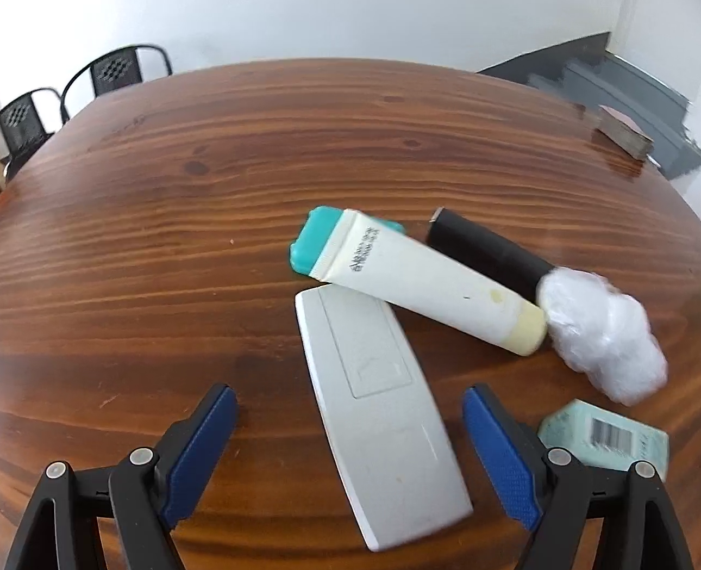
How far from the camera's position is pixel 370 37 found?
1.298 metres

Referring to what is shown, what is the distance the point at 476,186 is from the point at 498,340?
14.0 centimetres

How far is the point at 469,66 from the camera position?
54.91 inches

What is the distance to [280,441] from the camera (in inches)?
4.48

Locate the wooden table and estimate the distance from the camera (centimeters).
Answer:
(135,272), 16.0 centimeters

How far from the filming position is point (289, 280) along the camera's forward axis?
0.161 m

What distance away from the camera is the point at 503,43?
126.6 cm

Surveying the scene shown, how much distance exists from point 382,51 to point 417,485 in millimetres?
1761

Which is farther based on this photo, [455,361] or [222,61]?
[222,61]

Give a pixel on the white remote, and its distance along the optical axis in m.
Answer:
[380,418], 0.109 m

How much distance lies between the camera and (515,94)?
0.431m

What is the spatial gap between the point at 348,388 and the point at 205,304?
8.2cm

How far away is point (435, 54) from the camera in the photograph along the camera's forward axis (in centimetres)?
135.7

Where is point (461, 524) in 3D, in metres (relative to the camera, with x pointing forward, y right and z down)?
(0.095, 0.041, 0.087)

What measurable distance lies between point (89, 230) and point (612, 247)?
0.390 meters

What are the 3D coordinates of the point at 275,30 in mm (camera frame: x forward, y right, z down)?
(1245, -353, -1231)

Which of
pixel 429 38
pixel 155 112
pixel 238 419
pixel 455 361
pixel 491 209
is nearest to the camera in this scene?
pixel 238 419

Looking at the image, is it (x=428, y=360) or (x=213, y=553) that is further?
(x=428, y=360)

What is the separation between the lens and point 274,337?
0.464 ft
